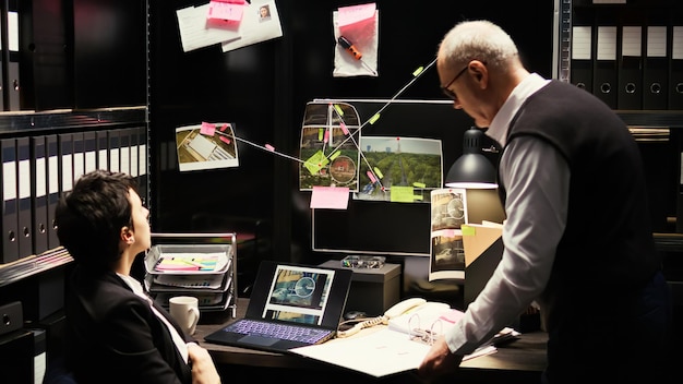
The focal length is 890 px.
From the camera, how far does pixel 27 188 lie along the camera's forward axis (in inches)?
91.9

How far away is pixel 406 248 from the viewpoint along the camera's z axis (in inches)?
119

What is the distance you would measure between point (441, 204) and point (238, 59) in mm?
870

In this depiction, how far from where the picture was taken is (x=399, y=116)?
3.01 meters

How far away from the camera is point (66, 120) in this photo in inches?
98.2

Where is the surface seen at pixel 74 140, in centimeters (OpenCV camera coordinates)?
(-76, -15, 254)

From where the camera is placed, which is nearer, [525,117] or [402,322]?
[525,117]

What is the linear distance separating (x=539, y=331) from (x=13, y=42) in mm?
1681

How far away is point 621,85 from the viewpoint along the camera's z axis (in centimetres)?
261

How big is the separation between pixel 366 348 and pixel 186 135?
110 cm

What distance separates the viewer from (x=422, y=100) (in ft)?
9.82

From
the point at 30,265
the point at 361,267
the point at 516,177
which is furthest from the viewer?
the point at 361,267

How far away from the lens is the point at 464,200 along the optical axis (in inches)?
112

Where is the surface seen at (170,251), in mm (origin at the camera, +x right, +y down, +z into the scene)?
(-557, 194, 2902)

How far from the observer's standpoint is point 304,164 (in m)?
3.08

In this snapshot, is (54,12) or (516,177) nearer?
(516,177)

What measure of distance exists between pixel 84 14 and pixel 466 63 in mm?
1164

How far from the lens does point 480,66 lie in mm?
2064

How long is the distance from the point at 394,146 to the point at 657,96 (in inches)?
33.8

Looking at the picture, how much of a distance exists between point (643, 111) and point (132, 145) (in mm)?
1603

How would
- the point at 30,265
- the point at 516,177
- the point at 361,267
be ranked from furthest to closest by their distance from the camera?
the point at 361,267 → the point at 30,265 → the point at 516,177

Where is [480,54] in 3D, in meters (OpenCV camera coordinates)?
(0.32, -0.32, 2.06)

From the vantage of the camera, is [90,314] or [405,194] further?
[405,194]
